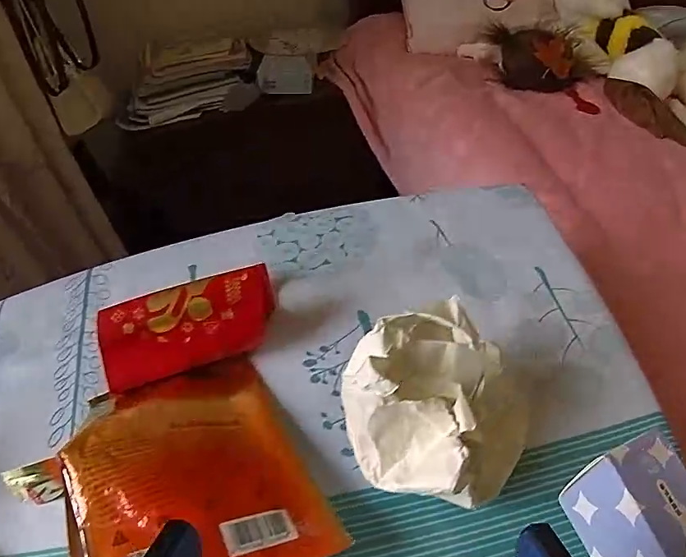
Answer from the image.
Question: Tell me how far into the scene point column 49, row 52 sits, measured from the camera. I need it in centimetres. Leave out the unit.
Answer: 75.6

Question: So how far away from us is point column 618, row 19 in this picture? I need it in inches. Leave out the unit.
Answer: 31.1

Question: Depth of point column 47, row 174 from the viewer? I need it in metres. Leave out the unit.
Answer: 0.802

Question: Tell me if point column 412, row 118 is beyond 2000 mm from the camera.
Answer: no

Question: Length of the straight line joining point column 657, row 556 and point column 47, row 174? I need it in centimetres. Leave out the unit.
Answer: 97.6

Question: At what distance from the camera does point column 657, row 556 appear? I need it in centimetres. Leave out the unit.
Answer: 11.8

